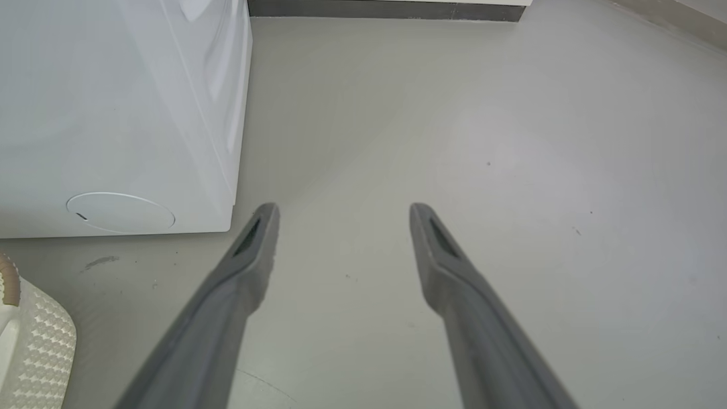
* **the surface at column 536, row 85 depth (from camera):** 0.747 m.
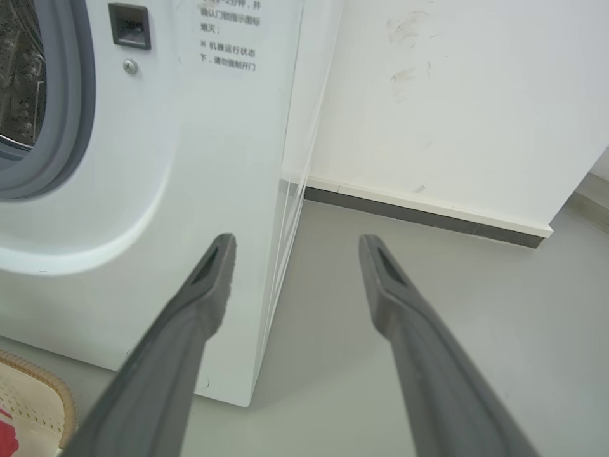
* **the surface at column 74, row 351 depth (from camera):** 0.423 m.
